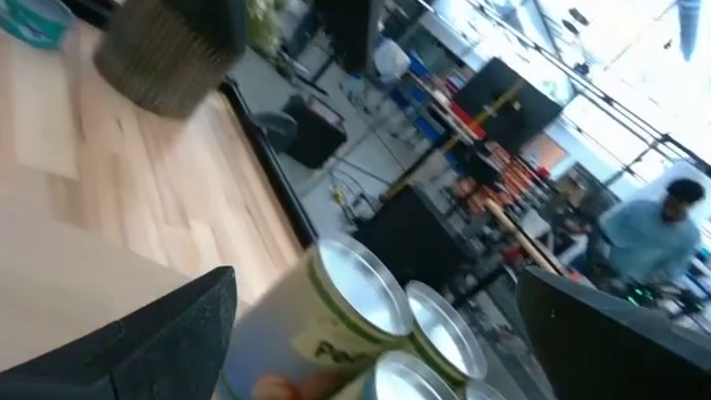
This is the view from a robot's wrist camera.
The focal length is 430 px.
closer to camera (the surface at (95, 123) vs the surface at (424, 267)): The surface at (95, 123)
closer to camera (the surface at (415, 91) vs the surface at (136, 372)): The surface at (136, 372)
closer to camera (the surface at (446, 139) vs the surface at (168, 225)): The surface at (168, 225)
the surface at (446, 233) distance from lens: 2.30 meters
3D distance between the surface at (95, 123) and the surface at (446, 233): 2.06 meters
